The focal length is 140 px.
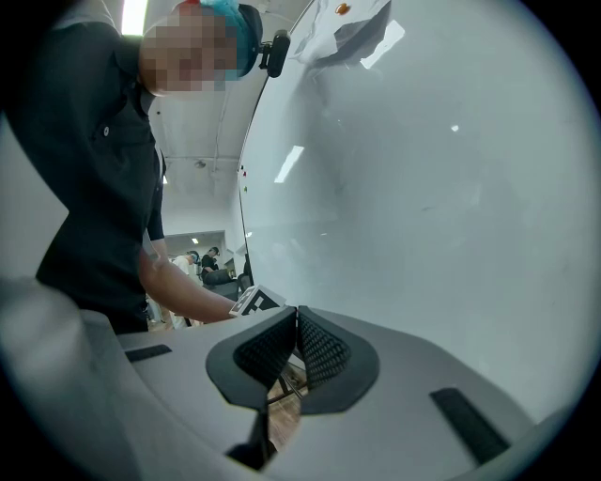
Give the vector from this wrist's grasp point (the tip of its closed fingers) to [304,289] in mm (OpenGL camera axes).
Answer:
(15, -52, -183)

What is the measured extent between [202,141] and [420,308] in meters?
2.69

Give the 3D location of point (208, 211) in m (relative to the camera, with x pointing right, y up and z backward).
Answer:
(-2.404, 0.746, -3.307)

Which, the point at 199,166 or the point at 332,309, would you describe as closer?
the point at 332,309

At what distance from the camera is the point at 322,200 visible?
0.21m

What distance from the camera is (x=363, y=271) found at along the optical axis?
16.4 centimetres

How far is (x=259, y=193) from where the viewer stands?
468mm

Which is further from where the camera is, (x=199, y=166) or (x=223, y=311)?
(x=199, y=166)

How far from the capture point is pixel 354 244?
17.2 centimetres

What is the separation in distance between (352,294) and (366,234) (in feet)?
0.28

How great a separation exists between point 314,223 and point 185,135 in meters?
2.54

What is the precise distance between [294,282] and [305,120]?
33.4 cm

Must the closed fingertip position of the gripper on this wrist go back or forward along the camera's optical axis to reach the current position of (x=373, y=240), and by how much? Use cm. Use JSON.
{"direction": "forward", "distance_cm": 4.2}

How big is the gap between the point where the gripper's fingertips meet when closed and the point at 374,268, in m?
0.10

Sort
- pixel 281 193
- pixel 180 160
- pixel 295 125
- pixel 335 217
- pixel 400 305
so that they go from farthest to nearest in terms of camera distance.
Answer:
pixel 180 160
pixel 281 193
pixel 295 125
pixel 335 217
pixel 400 305

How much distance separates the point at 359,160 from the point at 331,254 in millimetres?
132

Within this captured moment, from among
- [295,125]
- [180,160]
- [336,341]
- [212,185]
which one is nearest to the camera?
[336,341]

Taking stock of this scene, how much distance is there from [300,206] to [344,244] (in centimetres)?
12.2

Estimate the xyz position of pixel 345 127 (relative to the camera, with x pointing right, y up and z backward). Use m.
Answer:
(0.057, 0.145, -0.150)

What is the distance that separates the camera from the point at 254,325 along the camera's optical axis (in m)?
0.07

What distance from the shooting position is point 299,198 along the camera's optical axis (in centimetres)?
26.4

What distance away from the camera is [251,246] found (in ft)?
2.23

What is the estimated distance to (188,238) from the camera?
3.26 meters

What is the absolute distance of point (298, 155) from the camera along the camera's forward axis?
0.25m

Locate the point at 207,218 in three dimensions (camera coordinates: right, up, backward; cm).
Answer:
(-244.4, 57.1, -329.4)

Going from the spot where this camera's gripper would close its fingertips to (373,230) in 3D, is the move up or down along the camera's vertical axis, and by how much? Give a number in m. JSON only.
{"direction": "up", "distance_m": 0.064}

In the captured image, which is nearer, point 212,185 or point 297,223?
point 297,223
